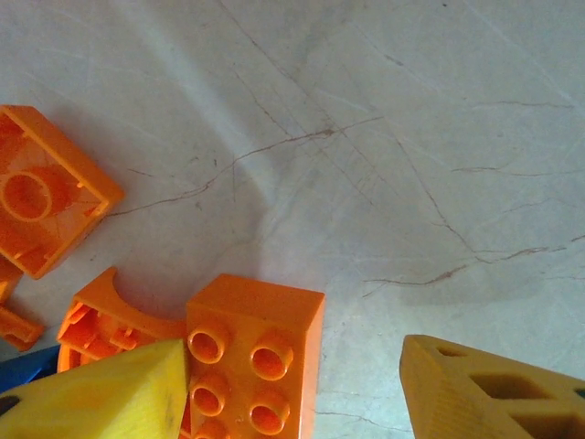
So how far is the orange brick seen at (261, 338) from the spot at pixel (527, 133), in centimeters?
8.6 centimeters.
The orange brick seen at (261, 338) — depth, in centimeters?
8.6 centimeters.
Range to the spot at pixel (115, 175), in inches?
3.9 inches.
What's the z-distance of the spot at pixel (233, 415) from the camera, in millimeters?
94 millimeters.
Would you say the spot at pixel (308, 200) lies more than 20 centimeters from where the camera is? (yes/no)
No.
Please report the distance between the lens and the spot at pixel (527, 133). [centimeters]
9.2 centimeters.
